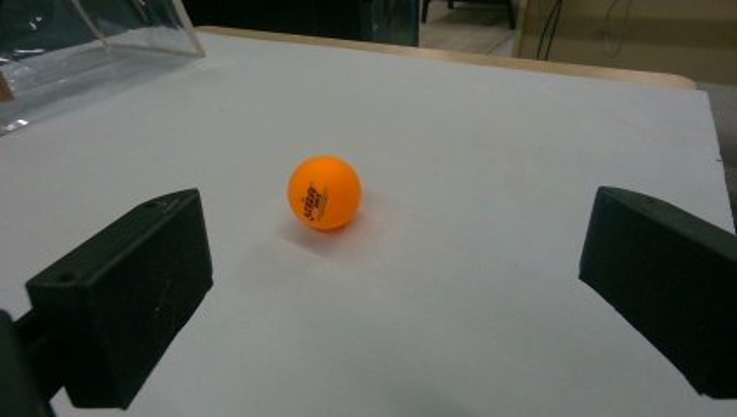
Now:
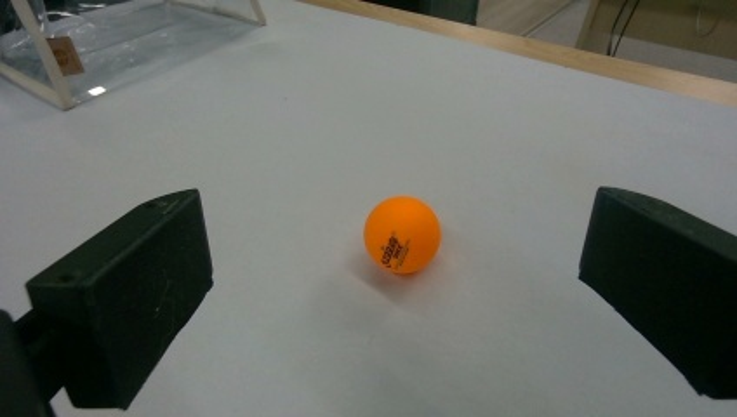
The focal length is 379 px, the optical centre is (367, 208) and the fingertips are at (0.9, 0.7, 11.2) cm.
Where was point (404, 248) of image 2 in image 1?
[323, 197]
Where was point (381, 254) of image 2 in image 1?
[303, 206]
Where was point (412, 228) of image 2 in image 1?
[330, 179]
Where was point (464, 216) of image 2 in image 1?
[390, 182]
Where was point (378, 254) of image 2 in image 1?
[300, 208]
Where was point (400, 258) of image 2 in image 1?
[320, 206]
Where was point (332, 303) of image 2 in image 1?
[261, 263]
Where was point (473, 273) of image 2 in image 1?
[397, 225]
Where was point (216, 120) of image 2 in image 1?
[154, 132]
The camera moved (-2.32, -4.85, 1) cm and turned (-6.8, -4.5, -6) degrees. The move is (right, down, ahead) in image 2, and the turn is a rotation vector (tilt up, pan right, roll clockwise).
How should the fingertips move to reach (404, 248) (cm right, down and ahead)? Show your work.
In image 1: (323, 197)
Lens distortion: small
Corrected for the turn = (323, 197) rotated by (6.8, 4.5, 6) degrees = (356, 149)
Disparity in y = 149 - 248 = -99 px
Pixels from centre = 149 - 208 = -59 px
Depth = (focal length × move down - pixels from centre × move ahead) / disparity = (379 × (-4.85) - (-59) × 1) / (-99) = (-1838.15 - (-59)) / (-99) = -1779.15 / (-99) = 18.0 cm
Right of the camera = (x - centre x) × depth / focal length = (404 - 367) × 18.0 / 379 = 1.8 cm
Down from the camera = (y - centre y) × depth / focal length = (248 - 208) × 18.0 / 379 = 1.9 cm
From the fingertips = (right, down, depth) - fingertips = (1.8, 1.9, 18.0) - (0.9, 0.7, 11.2) = (0.9, 1.2, 6.8) cm
Is that point where the fingertips would close? no
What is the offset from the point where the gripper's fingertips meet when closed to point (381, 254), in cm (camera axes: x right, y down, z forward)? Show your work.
In image 1: (303, 206)
Lens distortion: small
Corrected for the turn = (303, 206) rotated by (6.8, 4.5, 6) degrees = (336, 156)
Disparity in y = 156 - 254 = -98 px
Pixels from centre = 156 - 208 = -52 px
Depth = (focal length × move down - pixels from centre × move ahead) / disparity = (379 × (-4.85) - (-52) × 1) / (-98) = (-1838.15 - (-52)) / (-98) = -1786.15 / (-98) = 18.2 cm
Right of the camera = (x - centre x) × depth / focal length = (381 - 367) × 18.2 / 379 = 0.7 cm
Down from the camera = (y - centre y) × depth / focal length = (254 - 208) × 18.2 / 379 = 2.2 cm
From the fingertips = (right, down, depth) - fingertips = (0.7, 2.2, 18.2) - (0.9, 0.7, 11.2) = (-0.2, 1.5, 7.0) cm
Is that point where the fingertips would close? no
